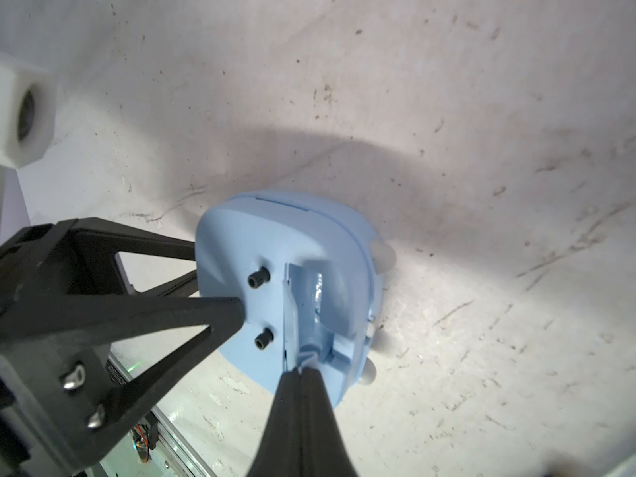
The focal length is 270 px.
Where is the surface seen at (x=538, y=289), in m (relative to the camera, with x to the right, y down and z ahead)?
(0.078, 0.017, 0.102)

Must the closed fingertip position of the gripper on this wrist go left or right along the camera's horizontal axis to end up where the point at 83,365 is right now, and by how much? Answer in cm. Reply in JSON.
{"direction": "left", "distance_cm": 8.0}

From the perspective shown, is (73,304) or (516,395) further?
(516,395)

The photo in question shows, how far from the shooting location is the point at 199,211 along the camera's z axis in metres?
0.184

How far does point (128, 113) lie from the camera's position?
7.58 inches

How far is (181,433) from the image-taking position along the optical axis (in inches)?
12.89

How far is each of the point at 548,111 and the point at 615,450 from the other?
11.5 cm

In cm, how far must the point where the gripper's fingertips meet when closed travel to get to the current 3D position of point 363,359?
3.7

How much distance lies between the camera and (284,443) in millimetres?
64

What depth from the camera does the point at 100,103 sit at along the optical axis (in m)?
0.208

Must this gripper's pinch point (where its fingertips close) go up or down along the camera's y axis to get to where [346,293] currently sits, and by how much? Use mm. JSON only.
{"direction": "up", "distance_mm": 30}

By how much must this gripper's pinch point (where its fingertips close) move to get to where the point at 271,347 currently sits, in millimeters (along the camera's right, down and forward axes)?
(-15, -1, 30)

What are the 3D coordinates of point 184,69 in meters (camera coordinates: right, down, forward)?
(-0.080, -0.094, 0.152)

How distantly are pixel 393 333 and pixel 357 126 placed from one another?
3.67 inches

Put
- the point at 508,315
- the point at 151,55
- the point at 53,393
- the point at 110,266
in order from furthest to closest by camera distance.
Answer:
the point at 151,55 → the point at 110,266 → the point at 508,315 → the point at 53,393

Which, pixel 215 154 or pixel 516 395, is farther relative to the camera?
pixel 215 154

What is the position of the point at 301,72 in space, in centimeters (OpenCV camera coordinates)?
(-0.8, -6.9, 11.8)

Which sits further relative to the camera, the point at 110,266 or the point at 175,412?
the point at 175,412

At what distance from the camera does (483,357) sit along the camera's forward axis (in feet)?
0.391

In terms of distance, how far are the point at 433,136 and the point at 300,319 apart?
0.271 feet

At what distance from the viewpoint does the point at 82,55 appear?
0.201m

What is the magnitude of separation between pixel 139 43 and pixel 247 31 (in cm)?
9.6

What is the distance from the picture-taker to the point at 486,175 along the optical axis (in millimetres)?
99

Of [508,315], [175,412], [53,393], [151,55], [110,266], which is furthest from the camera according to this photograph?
[175,412]

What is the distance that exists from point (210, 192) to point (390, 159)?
0.384 feet

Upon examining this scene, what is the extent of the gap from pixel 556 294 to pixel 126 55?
26.6 cm

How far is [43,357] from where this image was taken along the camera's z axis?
79 mm
